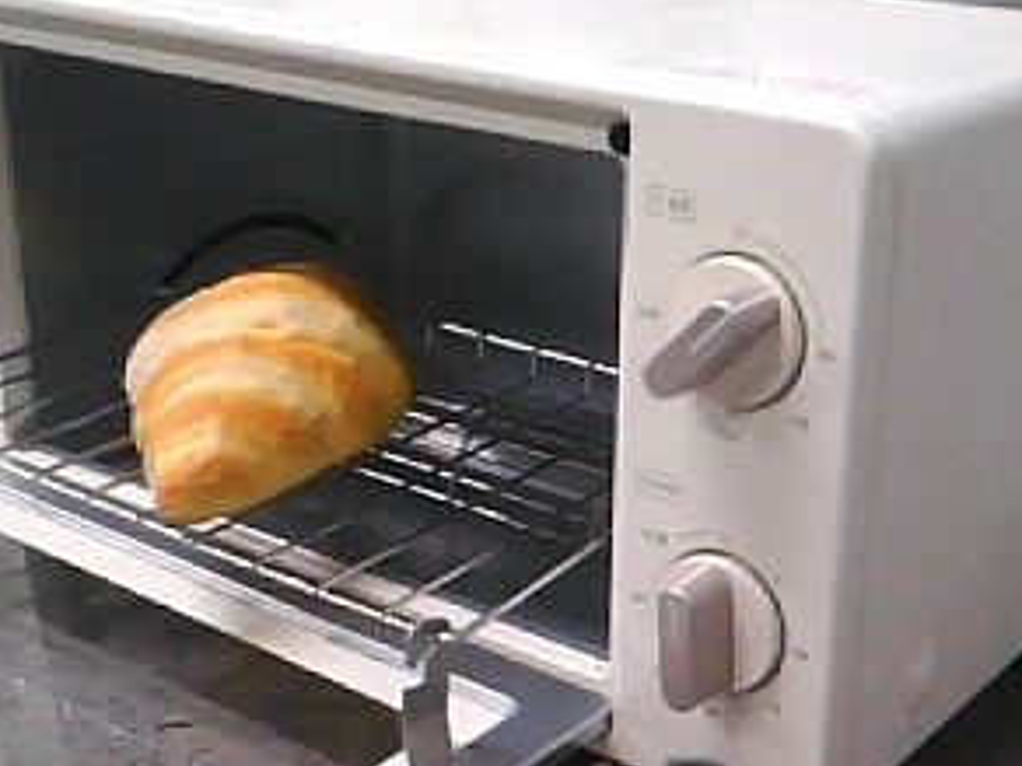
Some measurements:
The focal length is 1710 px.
The bread width? Give it in metres.
Answer: around 0.079 metres
How far away from the viewer does the bread sit? Give it in metres.
Answer: around 0.482 metres
